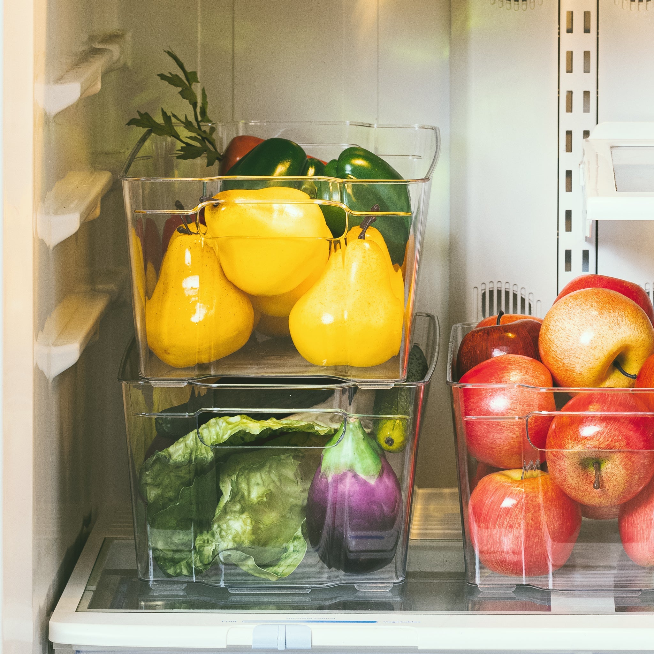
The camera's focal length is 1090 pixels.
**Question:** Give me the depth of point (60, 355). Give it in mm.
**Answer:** Around 724mm.

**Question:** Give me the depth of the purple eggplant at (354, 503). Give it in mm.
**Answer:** Around 750mm.

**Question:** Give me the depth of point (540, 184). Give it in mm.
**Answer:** Around 956mm.

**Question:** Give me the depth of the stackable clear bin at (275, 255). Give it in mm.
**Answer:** Around 722mm.

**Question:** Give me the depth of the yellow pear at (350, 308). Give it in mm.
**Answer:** Around 728mm.

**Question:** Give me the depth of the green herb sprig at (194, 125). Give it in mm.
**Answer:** Around 887mm.

